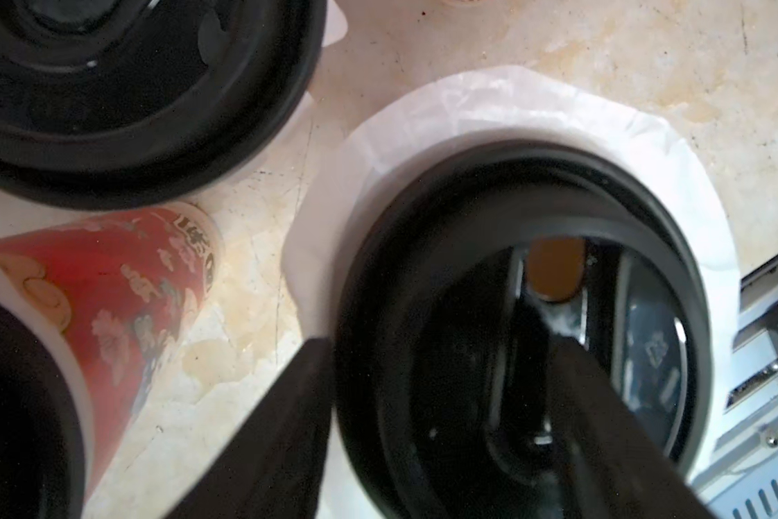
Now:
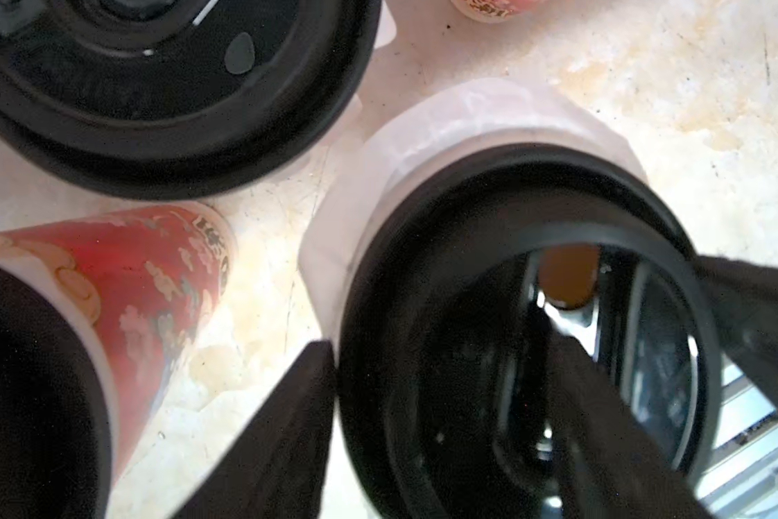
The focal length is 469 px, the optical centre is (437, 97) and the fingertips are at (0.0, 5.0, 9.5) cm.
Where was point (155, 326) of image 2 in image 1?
[132, 328]
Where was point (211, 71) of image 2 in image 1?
[153, 80]
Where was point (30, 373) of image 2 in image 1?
out of view
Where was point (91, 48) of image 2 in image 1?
[26, 65]
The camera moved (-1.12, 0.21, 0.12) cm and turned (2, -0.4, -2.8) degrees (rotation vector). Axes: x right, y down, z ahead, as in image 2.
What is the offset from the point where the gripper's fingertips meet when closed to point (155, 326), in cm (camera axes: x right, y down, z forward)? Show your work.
Same point in image 1: (132, 328)
Lens distortion: small
With the camera's turn undone = (132, 328) rotated by (-2, 0.4, 2.8) degrees = (120, 332)
Parallax in x = 120 − 155 = -35 px
Pixels from centre = 120 − 437 = -317 px
Depth = (focal length × move right − pixels from centre × move ahead) / parallax = (469 × (-1.12) − (-317) × 0.12) / (-35) = (-525.28 − (-38.04)) / (-35) = -487.24 / (-35) = 13.9 cm
Right of the camera ≈ -8.4 cm
Down from the camera ≈ 6.4 cm
Offset = (right, down, depth) − fingertips = (-8.4, 6.4, 13.9) − (0.0, 5.0, 9.5) = (-8.4, 1.4, 4.4) cm
Between the fingers? no
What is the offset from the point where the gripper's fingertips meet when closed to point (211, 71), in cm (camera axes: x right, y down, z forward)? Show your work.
Same point in image 1: (153, 80)
Lens distortion: small
With the camera's turn undone = (153, 80) rotated by (-2, 0.4, 2.8) degrees = (159, 83)
Parallax in x = 159 − 211 = -52 px
Pixels from centre = 159 − 437 = -278 px
Depth = (focal length × move right − pixels from centre × move ahead) / parallax = (469 × (-1.12) − (-278) × 0.12) / (-52) = (-525.28 − (-33.36)) / (-52) = -491.92 / (-52) = 9.5 cm
Right of the camera = (x − centre x) × depth / focal length = (211 − 437) × 9.5 / 469 = -4.6 cm
Down from the camera = (y − centre y) × depth / focal length = (71 − 97) × 9.5 / 469 = -0.5 cm
Offset = (right, down, depth) − fingertips = (-4.6, -0.5, 9.5) − (0.0, 5.0, 9.5) = (-4.6, -5.5, 0.0) cm
Between the fingers? no
